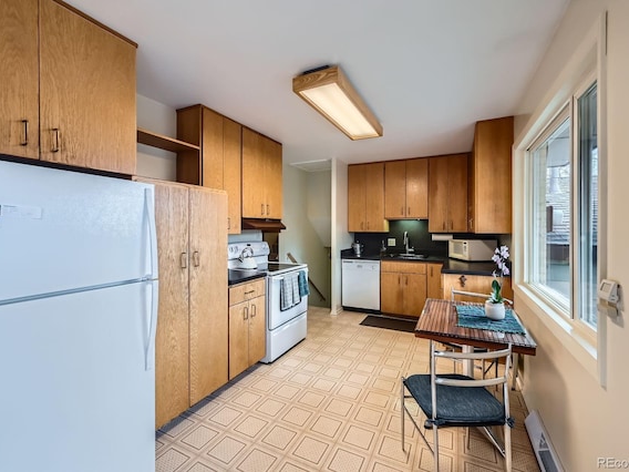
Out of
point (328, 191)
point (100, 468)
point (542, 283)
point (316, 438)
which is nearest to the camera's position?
point (100, 468)

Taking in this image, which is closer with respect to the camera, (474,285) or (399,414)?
(399,414)

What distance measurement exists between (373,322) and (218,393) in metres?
2.39

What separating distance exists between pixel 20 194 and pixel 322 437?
2.03m

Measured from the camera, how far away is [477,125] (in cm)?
278

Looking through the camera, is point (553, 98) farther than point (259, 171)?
No

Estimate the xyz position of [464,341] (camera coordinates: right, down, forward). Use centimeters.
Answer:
(85, 60, 160)

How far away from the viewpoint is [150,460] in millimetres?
1463

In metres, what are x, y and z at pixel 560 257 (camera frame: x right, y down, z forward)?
(1.58, 0.14, 1.81)

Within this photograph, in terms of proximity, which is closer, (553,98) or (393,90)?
(553,98)

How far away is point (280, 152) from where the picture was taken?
11.8ft

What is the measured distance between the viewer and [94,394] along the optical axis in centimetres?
124

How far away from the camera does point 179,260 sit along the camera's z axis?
6.47 ft

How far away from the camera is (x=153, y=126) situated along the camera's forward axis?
7.80ft

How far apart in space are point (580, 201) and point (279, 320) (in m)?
2.53

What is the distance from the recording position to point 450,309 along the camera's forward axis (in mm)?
2122

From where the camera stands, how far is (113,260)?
133cm

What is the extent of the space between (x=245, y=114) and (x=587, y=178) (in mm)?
2521

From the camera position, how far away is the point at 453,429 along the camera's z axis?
1.94 m

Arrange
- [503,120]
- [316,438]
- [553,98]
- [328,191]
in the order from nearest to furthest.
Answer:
[553,98] < [316,438] < [503,120] < [328,191]

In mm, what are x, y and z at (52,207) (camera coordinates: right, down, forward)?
(-1039, -113, 1121)

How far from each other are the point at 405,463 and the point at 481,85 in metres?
2.57

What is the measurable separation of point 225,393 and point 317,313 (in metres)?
2.42
